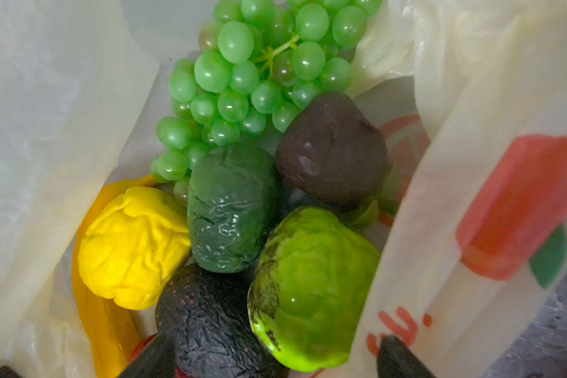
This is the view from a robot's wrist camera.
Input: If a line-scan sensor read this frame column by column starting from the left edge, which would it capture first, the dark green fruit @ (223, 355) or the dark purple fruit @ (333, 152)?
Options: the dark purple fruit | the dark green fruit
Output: the dark green fruit
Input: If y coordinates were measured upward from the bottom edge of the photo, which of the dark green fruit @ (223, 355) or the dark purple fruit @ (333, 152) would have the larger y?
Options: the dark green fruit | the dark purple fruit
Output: the dark purple fruit
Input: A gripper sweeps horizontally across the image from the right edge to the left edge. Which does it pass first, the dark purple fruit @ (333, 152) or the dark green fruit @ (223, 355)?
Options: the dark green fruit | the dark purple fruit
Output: the dark purple fruit
